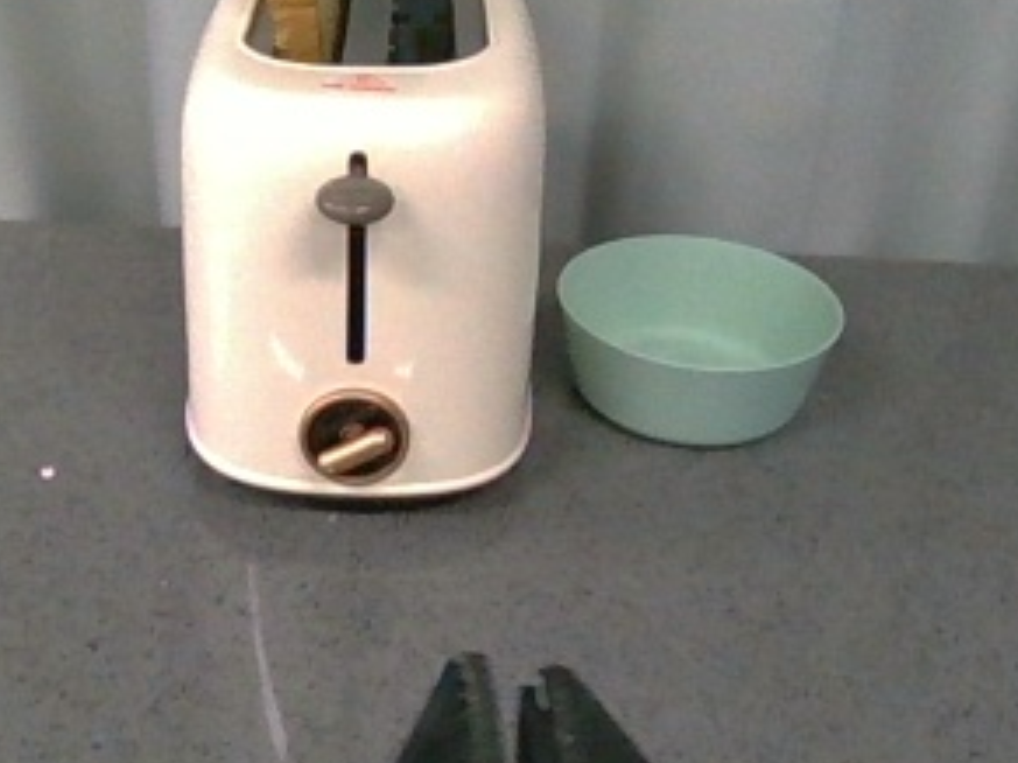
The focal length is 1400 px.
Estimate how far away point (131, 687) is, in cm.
45.2
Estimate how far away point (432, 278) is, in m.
0.471
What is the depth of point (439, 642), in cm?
47.3
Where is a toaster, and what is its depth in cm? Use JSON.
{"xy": [358, 187], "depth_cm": 43.9}
